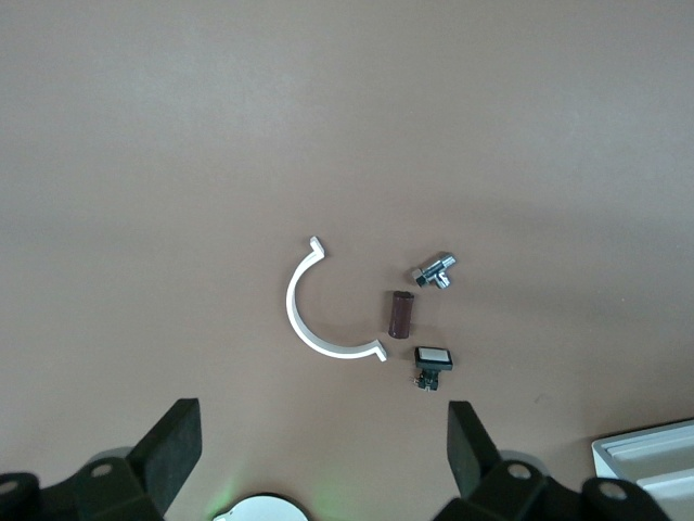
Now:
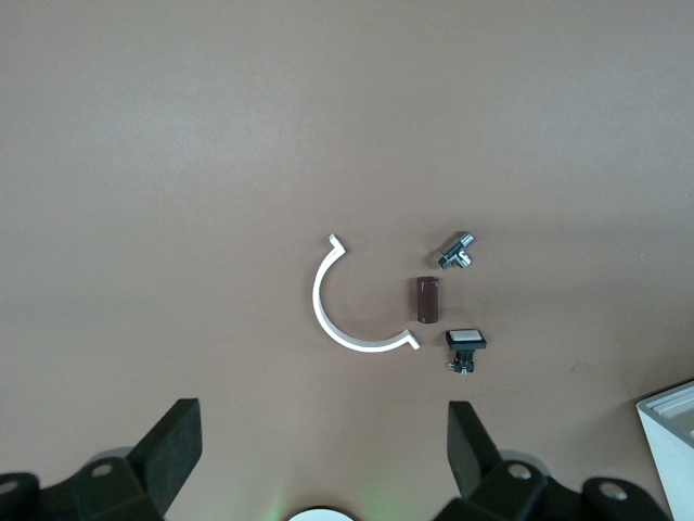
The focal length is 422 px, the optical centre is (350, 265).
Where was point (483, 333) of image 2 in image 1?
[451, 355]
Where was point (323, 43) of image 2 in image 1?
[329, 40]
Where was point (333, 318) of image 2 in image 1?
[305, 319]
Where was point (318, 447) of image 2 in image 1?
[275, 439]
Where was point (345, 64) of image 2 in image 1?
[349, 65]
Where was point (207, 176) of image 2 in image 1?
[195, 160]
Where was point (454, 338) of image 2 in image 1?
[422, 356]
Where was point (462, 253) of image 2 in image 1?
[442, 274]
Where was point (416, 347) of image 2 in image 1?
[383, 360]
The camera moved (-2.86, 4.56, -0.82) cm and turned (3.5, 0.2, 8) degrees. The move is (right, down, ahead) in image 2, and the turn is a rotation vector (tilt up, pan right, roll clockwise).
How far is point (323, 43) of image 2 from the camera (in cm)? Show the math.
Same point in image 1: (329, 40)
Lens distortion: small
Without the rotation = (329, 40) rotated by (-3.5, -0.2, -8) degrees = (300, 77)
Disparity in y = 77 - 43 = 34 px
Pixels from centre = 77 - 265 = -188 px
Depth = (focal length * move down - pixels from centre * move ahead) / disparity = (422 * 4.56 - (-188) * (-0.82)) / 34 = (1924.32 - 154.16) / 34 = 1770.16 / 34 = 52.1 cm
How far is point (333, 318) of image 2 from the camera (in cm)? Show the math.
Same point in image 1: (305, 319)
Lens distortion: small
Without the rotation = (305, 319) rotated by (-3.5, -0.2, -8) degrees = (313, 351)
Disparity in y = 351 - 318 = 33 px
Pixels from centre = 351 - 265 = 86 px
Depth = (focal length * move down - pixels from centre * move ahead) / disparity = (422 * 4.56 - 86 * (-0.82)) / 33 = (1924.32 - (-70.52)) / 33 = 1994.84 / 33 = 60.4 cm
